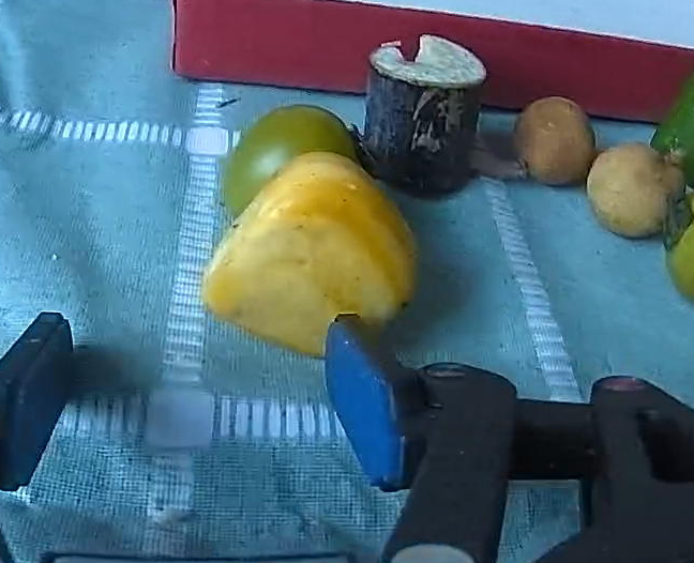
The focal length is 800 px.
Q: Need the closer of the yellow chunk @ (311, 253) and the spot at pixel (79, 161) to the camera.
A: The yellow chunk @ (311, 253) is the nearer one.
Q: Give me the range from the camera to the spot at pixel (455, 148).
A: I'd estimate 23cm.
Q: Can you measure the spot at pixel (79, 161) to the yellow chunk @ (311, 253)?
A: Estimated: 9cm.
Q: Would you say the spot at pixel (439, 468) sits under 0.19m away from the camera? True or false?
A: true
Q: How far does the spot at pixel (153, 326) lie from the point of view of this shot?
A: 18cm.
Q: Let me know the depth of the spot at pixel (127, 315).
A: About 18cm.
